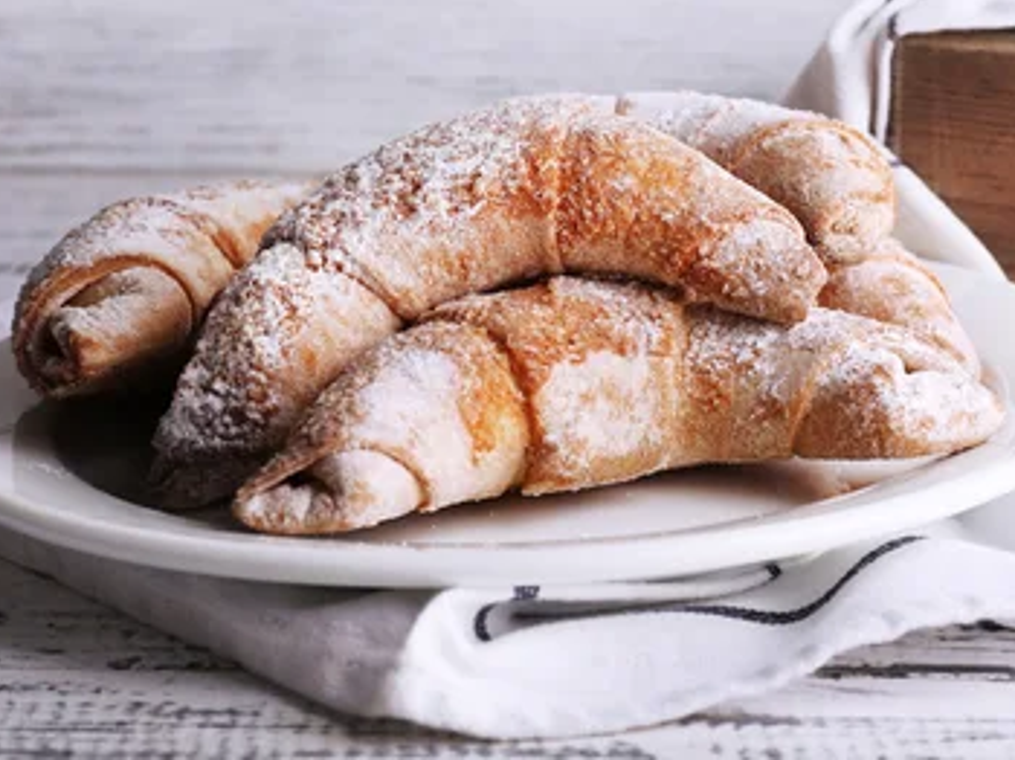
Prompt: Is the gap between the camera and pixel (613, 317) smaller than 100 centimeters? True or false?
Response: true

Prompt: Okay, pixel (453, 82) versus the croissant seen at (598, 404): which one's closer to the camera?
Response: That's the croissant seen at (598, 404).

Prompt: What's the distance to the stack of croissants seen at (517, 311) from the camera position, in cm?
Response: The depth is 61.4 centimeters.

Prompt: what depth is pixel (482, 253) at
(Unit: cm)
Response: I'd estimate 62.7 centimeters.

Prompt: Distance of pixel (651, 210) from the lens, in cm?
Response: That's 62.6 centimeters.

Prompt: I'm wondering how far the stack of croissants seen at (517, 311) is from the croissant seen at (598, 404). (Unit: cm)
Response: Roughly 2.4 centimeters in a straight line.

